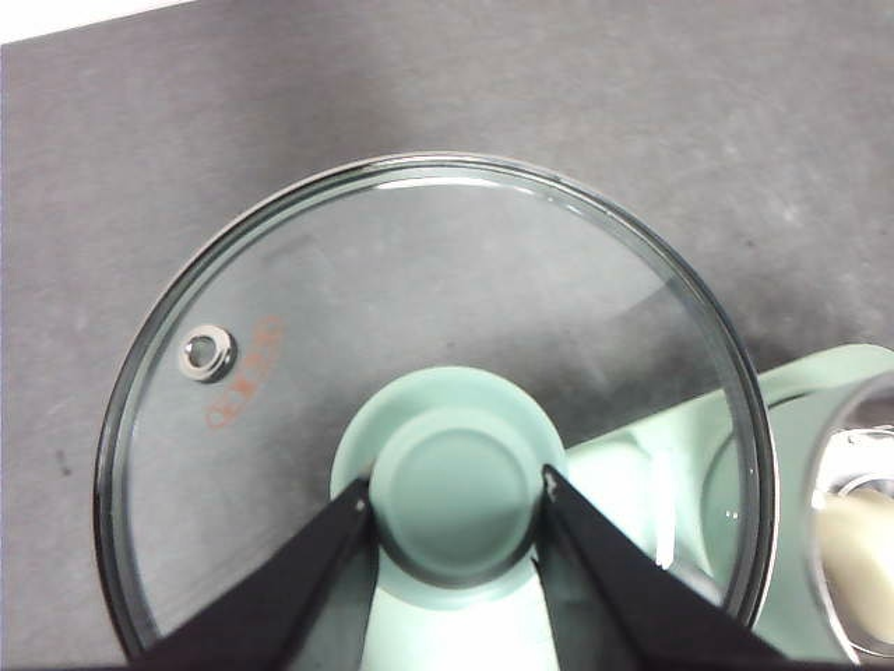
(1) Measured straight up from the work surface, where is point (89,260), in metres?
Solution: 0.000
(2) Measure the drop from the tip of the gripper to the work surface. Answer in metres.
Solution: 0.268
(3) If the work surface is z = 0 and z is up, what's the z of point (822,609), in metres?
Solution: 0.142
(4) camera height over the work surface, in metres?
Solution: 0.394
